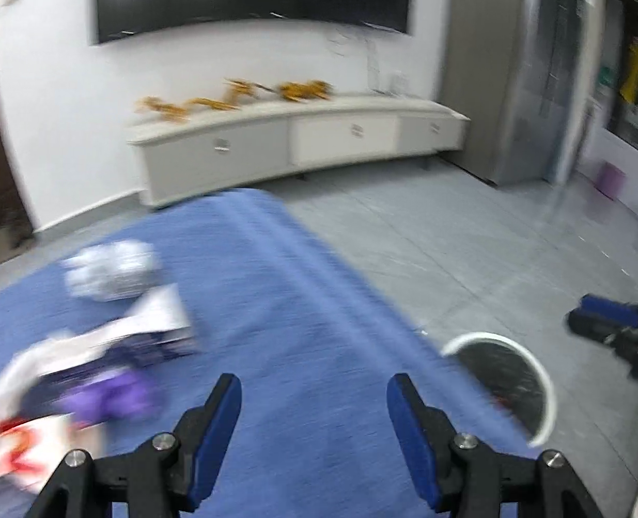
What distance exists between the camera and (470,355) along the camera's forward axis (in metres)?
0.539

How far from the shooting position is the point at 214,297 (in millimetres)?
292

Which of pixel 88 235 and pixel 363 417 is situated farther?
pixel 88 235

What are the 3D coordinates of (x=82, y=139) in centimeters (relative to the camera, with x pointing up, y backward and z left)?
(55.1, -101.3, 99.8)

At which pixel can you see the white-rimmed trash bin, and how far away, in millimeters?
[506,382], 531 millimeters

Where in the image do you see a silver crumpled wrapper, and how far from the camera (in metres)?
[113,271], 0.265 metres

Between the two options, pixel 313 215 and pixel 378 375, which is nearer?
pixel 378 375

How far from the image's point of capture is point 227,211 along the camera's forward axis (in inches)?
16.13

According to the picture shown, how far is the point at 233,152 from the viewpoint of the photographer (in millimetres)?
1168

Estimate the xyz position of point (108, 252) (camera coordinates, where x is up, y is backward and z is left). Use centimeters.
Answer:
(1.2, -26.8, 21.0)

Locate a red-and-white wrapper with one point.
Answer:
(15, 452)

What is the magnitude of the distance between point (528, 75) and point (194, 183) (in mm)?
1850

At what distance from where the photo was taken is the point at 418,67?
1.671m

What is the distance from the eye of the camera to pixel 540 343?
838 millimetres

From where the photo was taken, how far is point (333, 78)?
1481 millimetres

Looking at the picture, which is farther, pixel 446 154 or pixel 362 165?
pixel 446 154

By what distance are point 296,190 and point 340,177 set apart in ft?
0.929

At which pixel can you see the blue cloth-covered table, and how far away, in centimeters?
(299,310), 28.5 centimeters

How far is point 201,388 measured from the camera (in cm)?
21.8

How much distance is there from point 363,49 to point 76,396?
1.835m

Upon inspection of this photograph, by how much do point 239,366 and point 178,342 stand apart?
5.3 cm
